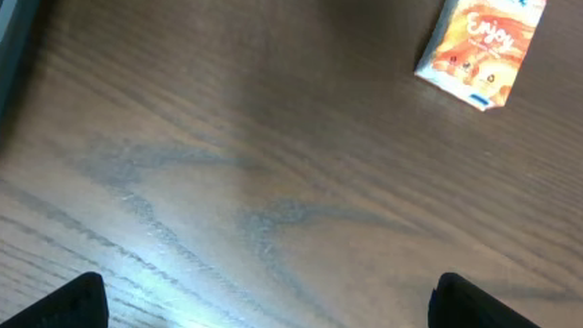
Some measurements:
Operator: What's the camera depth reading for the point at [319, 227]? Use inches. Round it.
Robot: 11
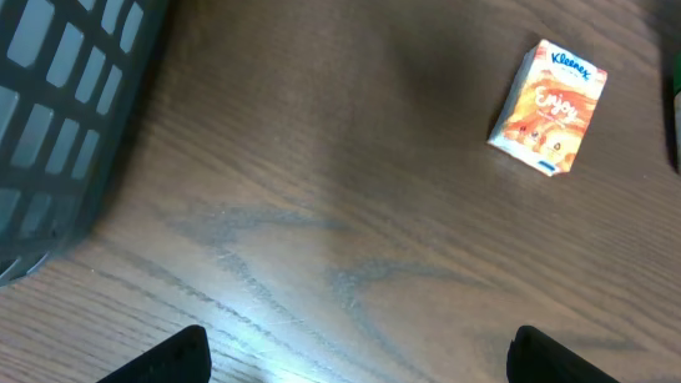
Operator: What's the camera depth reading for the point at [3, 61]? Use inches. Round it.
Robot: 6
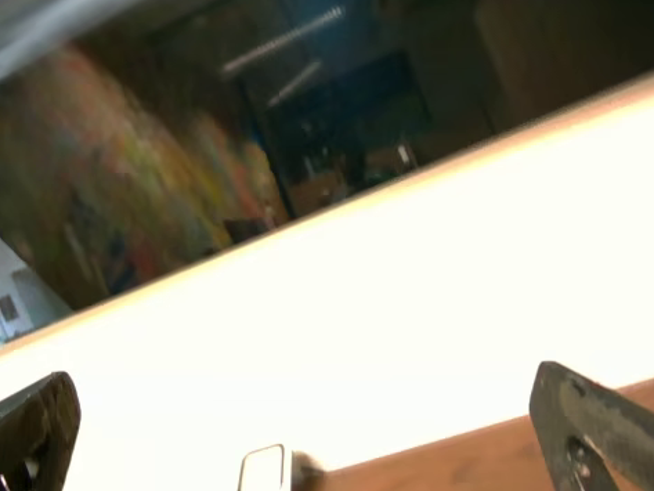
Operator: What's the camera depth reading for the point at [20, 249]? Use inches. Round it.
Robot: 30
